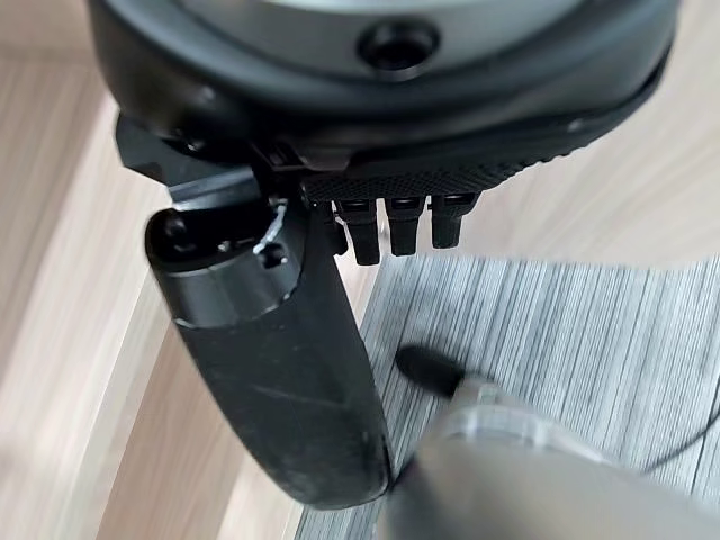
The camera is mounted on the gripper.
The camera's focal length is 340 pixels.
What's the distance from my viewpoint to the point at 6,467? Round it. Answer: Approximately 21 cm.
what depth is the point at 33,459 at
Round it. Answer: Approximately 20 cm.
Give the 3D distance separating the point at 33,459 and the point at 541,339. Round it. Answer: Approximately 61 cm.
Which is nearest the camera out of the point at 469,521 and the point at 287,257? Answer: The point at 287,257.
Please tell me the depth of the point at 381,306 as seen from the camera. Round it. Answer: Approximately 63 cm.
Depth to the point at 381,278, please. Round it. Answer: Approximately 64 cm.
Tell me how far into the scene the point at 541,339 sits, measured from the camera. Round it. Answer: Approximately 56 cm.
